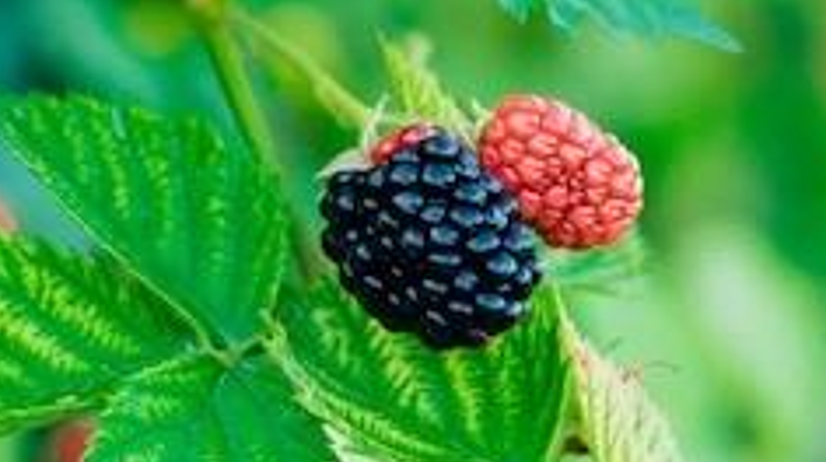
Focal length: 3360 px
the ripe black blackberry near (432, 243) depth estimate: 31cm.
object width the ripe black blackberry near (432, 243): 2cm.
